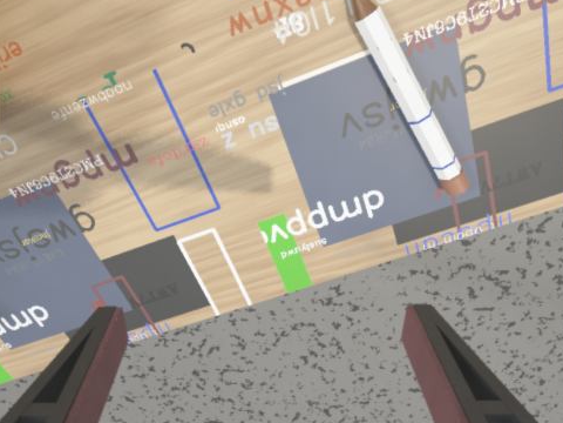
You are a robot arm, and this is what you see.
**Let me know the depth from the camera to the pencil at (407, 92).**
Approx. 15.7 centimeters.

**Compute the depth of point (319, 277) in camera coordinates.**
Approx. 20.0 centimeters.

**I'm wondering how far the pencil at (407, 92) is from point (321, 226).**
Approx. 6.2 centimeters.

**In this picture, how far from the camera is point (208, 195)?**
Approx. 17.8 centimeters.

